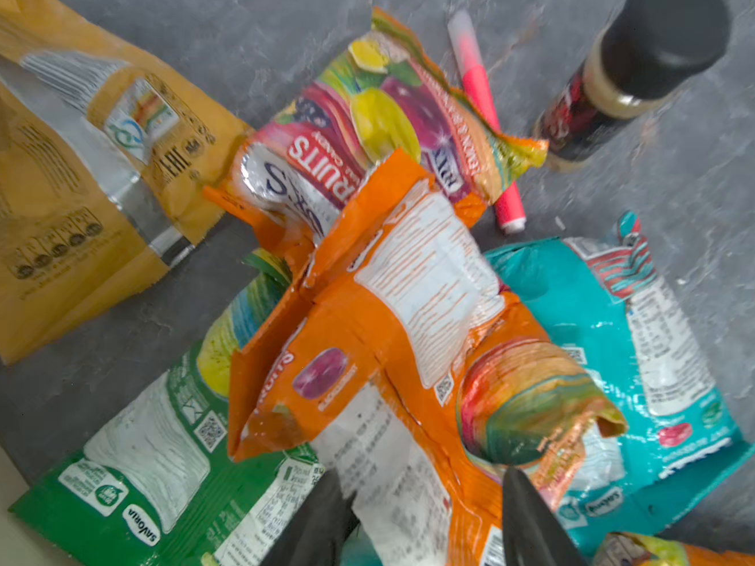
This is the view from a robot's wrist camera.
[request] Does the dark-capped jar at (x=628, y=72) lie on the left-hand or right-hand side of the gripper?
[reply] right
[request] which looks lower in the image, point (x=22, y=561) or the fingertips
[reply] point (x=22, y=561)
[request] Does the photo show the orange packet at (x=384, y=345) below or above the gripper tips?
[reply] above
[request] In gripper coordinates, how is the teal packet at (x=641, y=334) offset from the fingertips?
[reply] right by 0.105 meters, down by 0.023 meters, forward by 0.088 meters
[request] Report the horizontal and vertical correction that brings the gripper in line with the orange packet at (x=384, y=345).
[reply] left by 0.013 meters, up by 0.006 meters
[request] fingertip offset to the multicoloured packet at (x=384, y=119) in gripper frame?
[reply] left by 0.019 meters, up by 0.061 meters, forward by 0.155 meters
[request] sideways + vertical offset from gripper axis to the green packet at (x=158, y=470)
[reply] left by 0.119 meters, down by 0.068 meters
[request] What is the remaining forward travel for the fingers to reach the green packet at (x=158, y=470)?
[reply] roughly 0.057 meters
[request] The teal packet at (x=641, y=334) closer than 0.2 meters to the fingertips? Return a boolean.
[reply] true
